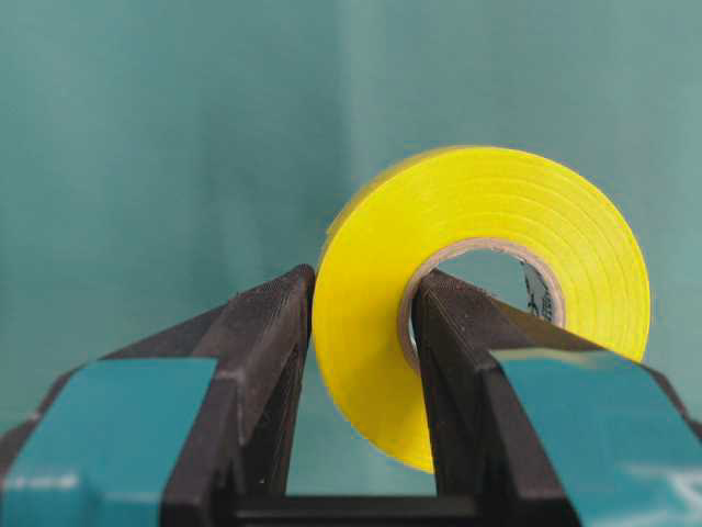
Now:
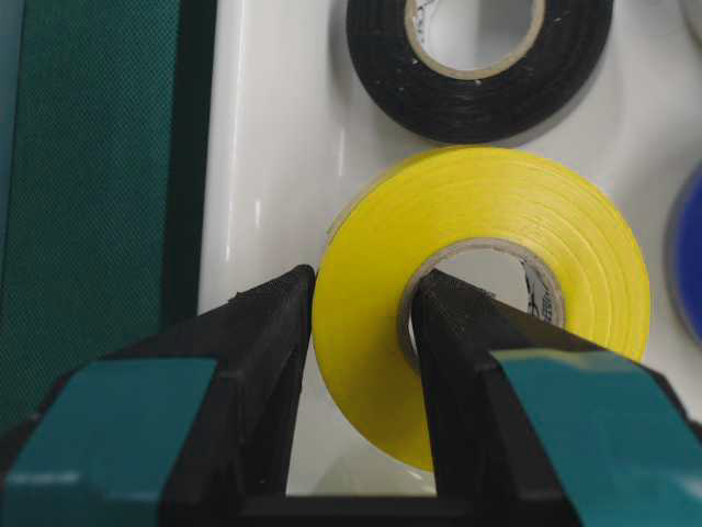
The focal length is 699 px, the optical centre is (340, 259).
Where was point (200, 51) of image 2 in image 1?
out of view
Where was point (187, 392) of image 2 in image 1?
on the gripper
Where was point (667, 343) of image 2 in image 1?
out of view
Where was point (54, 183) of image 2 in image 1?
out of view
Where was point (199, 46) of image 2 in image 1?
out of view
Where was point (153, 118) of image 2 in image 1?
out of view
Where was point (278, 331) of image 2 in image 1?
on the gripper
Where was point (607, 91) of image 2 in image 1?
out of view
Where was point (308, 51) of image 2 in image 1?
out of view
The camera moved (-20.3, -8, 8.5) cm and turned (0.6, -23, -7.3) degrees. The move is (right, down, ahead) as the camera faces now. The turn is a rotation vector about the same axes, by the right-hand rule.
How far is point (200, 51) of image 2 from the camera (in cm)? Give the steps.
Same point in image 1: out of view, so can't triangulate
Depth ≈ 22.6 cm
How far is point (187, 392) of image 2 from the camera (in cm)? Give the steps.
Same point in image 1: it moves with the camera, so can't triangulate
Depth ≈ 8.0 cm
